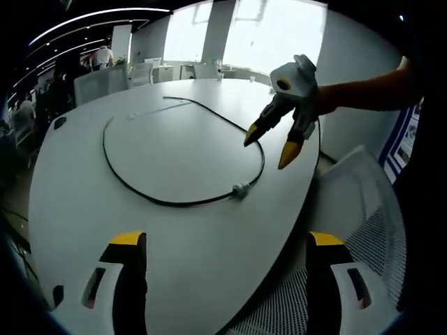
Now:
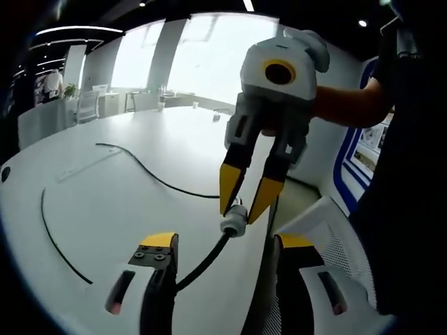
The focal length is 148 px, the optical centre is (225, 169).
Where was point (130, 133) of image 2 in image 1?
[195, 93]
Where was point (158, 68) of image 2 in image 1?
[213, 43]
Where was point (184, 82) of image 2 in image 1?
[239, 57]
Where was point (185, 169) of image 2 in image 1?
[249, 120]
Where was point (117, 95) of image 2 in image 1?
[171, 67]
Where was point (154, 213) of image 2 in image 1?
[224, 141]
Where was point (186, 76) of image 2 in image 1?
[241, 52]
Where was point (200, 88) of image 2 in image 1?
[255, 64]
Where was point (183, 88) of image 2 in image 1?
[238, 64]
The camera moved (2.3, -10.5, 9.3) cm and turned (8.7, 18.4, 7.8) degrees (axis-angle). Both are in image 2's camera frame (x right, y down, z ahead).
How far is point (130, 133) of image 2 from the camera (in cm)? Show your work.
Match in image 1: (195, 93)
Lens distortion: too large to triangulate
Estimated depth ≈ 63.8 cm
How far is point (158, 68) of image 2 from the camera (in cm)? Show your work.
Match in image 1: (213, 43)
Lens distortion: too large to triangulate
Estimated depth ≈ 253.6 cm
